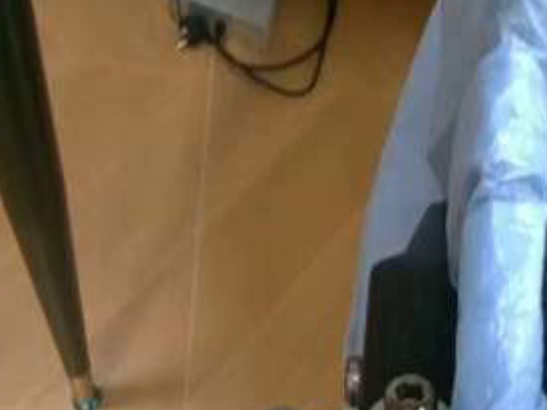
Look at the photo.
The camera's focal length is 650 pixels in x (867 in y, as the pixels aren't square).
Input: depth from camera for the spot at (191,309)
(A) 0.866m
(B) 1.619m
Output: A
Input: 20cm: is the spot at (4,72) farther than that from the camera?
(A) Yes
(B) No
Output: A
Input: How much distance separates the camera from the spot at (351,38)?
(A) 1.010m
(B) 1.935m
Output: A
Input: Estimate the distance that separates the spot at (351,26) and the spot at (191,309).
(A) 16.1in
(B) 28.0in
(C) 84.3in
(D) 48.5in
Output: A
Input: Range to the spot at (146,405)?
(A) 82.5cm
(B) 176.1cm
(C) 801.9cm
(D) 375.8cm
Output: A
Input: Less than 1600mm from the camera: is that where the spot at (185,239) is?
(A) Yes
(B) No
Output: A
